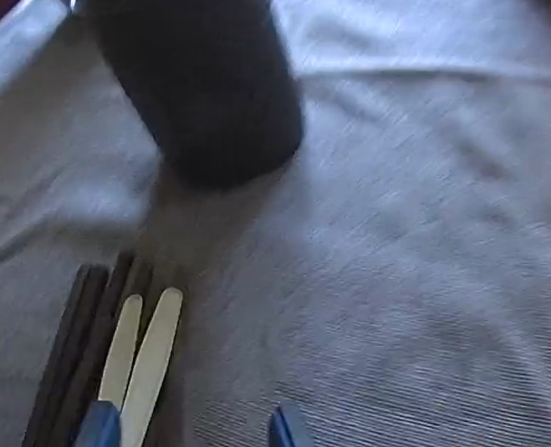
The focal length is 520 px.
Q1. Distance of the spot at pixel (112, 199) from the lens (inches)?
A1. Estimated at 10 inches.

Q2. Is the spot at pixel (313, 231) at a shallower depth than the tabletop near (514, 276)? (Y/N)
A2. N

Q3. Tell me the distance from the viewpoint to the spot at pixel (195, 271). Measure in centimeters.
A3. About 21 centimeters from the camera.

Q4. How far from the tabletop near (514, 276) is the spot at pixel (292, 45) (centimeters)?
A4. Approximately 20 centimeters.

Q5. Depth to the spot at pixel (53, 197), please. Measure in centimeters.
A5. Approximately 27 centimeters.

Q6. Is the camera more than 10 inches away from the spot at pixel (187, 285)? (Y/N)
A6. N

